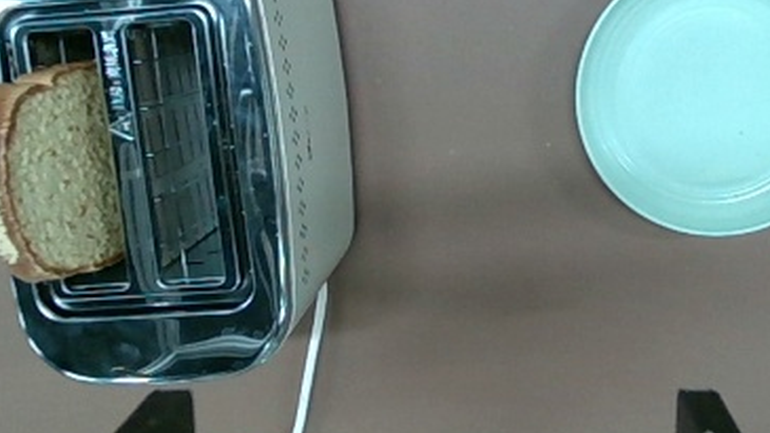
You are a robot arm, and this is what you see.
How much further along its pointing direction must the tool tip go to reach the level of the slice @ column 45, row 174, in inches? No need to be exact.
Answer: 9 inches
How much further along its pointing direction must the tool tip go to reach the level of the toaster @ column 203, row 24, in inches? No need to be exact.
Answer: 10 inches
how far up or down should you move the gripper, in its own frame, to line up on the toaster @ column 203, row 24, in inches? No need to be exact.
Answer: 3 inches up
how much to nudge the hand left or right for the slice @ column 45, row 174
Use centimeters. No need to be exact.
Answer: 21 centimeters to the left
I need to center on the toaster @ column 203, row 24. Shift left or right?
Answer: left
